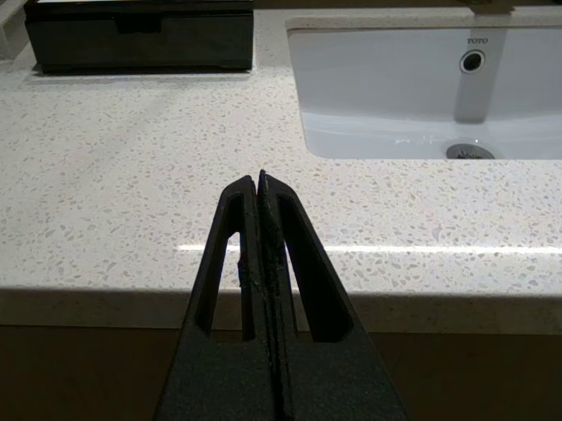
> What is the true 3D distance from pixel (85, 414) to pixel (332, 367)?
about 38.2 cm
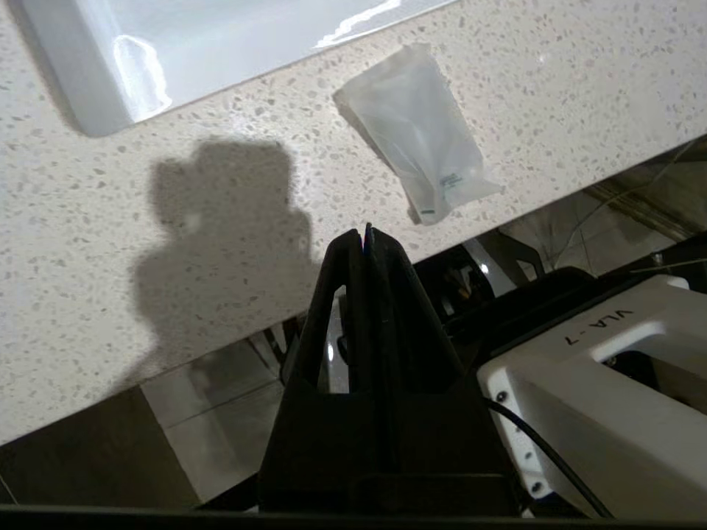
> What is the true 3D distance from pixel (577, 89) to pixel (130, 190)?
about 26.0 cm
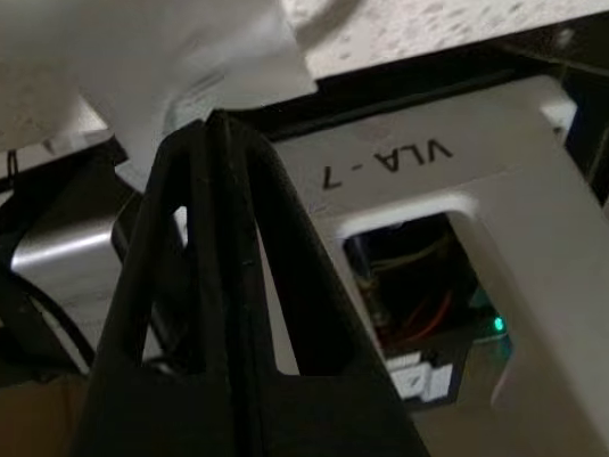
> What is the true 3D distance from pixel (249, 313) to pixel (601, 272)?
about 25.1 cm
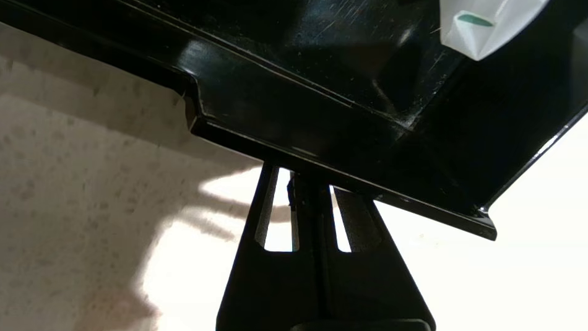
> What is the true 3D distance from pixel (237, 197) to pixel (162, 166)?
about 3.2 cm
